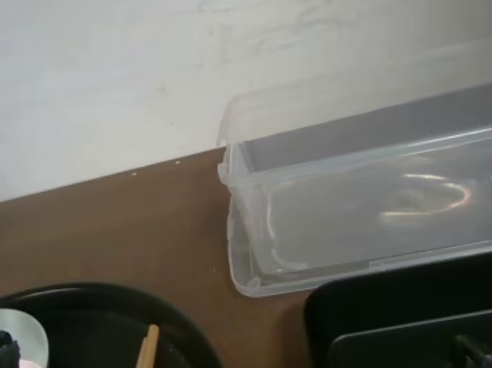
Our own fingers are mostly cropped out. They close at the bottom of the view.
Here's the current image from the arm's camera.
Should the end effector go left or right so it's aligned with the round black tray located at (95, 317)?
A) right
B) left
B
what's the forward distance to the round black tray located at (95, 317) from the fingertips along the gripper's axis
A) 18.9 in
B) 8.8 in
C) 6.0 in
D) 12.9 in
B
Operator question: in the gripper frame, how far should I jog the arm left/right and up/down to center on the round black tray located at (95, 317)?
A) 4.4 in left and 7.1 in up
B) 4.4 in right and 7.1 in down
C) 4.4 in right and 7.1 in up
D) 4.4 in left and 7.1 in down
D
